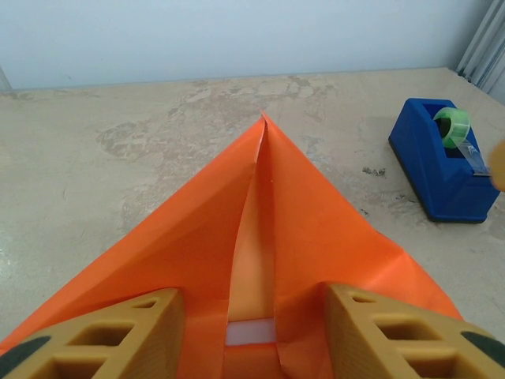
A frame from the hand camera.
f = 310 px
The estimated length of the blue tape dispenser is 6.2 inches.
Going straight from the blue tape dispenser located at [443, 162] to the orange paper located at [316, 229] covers 11.9 inches.
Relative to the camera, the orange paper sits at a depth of 3.5 inches.
